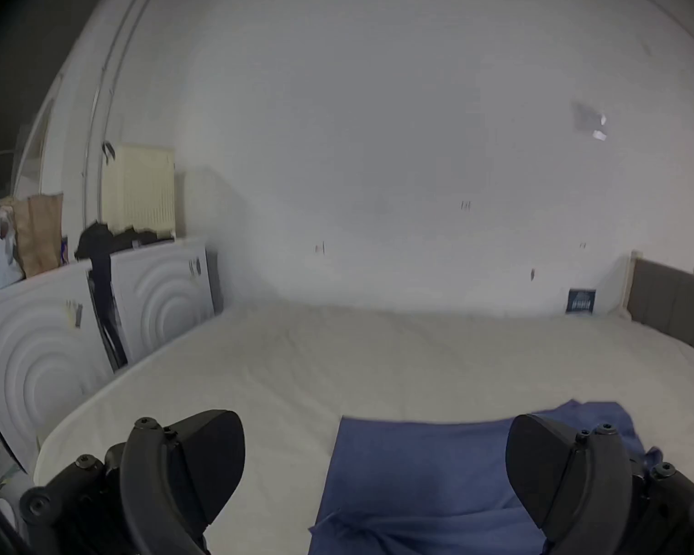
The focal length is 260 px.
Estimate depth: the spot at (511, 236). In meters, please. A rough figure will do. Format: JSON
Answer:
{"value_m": 0.97}
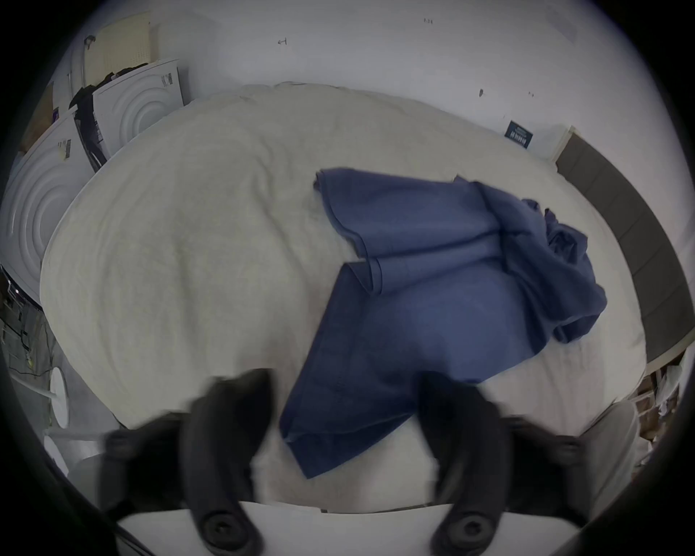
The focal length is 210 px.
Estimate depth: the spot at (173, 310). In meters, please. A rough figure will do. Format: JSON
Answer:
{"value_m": 0.12}
